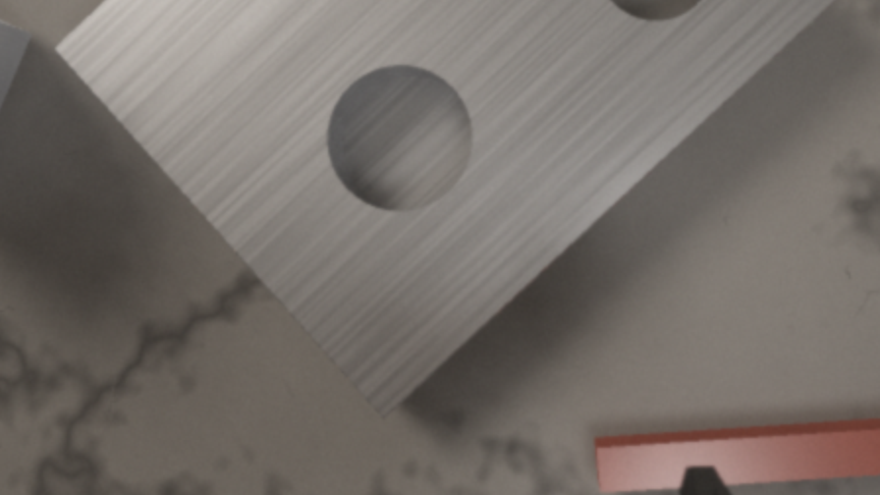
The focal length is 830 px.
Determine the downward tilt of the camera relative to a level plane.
83°.

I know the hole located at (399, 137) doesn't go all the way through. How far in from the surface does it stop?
15 mm.

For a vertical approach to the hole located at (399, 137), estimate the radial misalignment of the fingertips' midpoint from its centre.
51 mm.

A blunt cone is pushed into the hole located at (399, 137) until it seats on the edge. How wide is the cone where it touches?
32 mm.

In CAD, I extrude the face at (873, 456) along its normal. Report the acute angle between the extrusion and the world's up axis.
0°.

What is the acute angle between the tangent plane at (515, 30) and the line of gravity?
90°.

